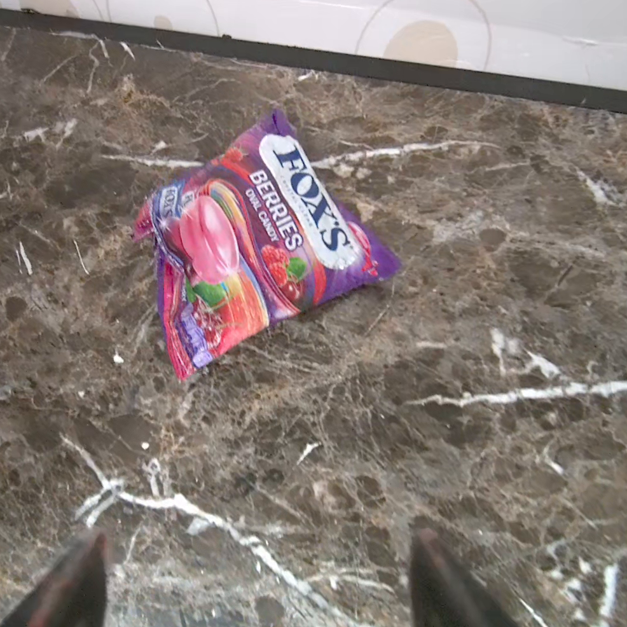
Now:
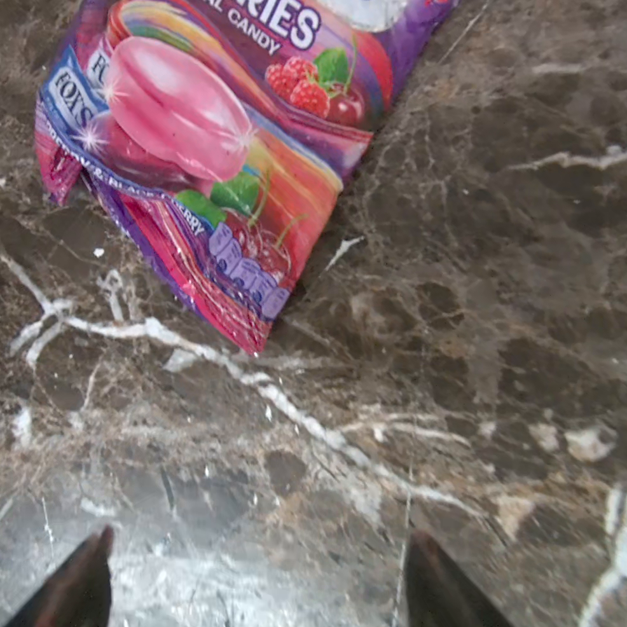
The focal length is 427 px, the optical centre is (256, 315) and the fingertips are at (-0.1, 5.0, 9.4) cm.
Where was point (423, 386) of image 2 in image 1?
[362, 548]
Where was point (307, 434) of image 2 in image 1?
[285, 583]
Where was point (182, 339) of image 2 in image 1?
[199, 510]
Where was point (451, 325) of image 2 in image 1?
[377, 504]
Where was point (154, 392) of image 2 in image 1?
[178, 550]
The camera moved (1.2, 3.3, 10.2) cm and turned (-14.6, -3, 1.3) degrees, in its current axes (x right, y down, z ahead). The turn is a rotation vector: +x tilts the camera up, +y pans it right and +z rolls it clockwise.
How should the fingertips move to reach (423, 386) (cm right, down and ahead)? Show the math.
Same point in image 1: (362, 548)
Lens distortion: small
With the camera's turn undone = (362, 548) rotated by (14.6, 3, -1.3) degrees = (378, 421)
Parallax in x = 378 − 423 = -45 px
Pixels from centre = 378 − 256 = 122 px
Depth = (focal length × move right − pixels from centre × move ahead) / parallax = (427 × 1.2 − 122 × 10.2) / (-45) = (512.4 − 1244.4) / (-45) = -732 / (-45) = 16.3 cm
Right of the camera ≈ 6.3 cm
Down from the camera ≈ 2.5 cm
From the fingertips = (right, down, depth) − fingertips = (6.3, 2.5, 16.3) − (-0.1, 5.0, 9.4) = (6.4, -2.5, 6.9) cm
Between the fingers? no
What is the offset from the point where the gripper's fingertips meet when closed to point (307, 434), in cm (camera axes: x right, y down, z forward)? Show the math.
Same point in image 1: (285, 583)
Lens distortion: small, but non-square pixels can throw off triangulation
Depth ≈ 16.8 cm
Right of the camera ≈ 2.0 cm
Down from the camera ≈ 4.4 cm
From the fingertips = (right, down, depth) − fingertips = (2.0, 4.4, 16.8) − (-0.1, 5.0, 9.4) = (2.1, -0.6, 7.4) cm
Between the fingers? no
